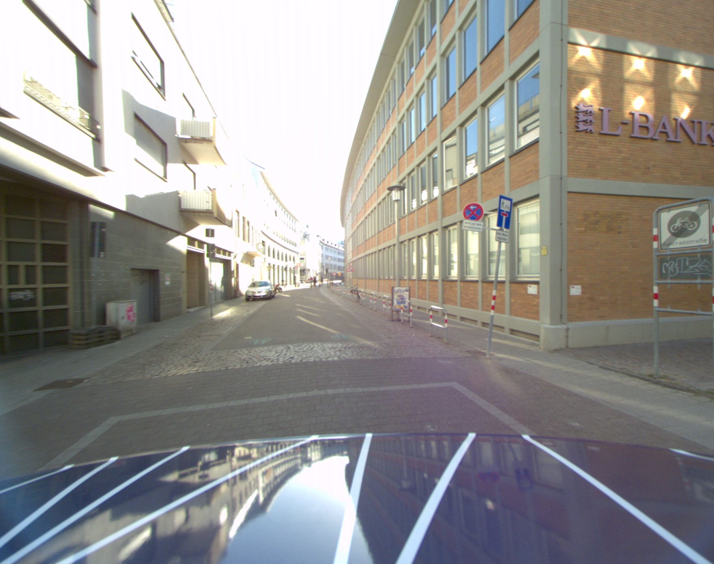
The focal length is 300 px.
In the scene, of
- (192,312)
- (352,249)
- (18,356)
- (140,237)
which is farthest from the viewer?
(352,249)

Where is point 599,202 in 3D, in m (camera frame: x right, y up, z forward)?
(5.40, 1.77, 6.53)

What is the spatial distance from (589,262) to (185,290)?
14.9m

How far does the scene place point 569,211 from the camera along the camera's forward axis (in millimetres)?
6369

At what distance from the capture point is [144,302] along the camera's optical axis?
36.7 ft

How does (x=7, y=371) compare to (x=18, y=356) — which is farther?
(x=18, y=356)

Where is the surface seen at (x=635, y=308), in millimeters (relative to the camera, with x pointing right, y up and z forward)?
(6499, -621, 6814)

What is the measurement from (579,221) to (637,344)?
9.94 ft

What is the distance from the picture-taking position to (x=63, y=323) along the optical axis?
24.7 ft

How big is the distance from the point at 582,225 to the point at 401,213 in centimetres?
1033

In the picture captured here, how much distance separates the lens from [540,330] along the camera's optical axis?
662 centimetres

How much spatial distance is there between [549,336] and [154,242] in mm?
12590

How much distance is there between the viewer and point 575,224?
21.1 feet

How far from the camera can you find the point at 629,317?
22.2 feet

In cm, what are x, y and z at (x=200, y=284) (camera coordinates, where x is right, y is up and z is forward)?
(-840, -14, 1689)

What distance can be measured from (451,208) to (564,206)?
14.8 feet

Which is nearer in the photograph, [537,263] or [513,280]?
[537,263]

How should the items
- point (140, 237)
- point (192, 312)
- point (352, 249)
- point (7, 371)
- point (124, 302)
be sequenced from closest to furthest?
point (7, 371) < point (124, 302) < point (140, 237) < point (192, 312) < point (352, 249)

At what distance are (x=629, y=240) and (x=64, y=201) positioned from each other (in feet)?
42.5

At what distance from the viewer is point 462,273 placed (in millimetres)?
10121

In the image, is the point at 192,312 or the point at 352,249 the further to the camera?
the point at 352,249

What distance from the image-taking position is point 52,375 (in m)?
5.98

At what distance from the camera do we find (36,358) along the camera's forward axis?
7112mm
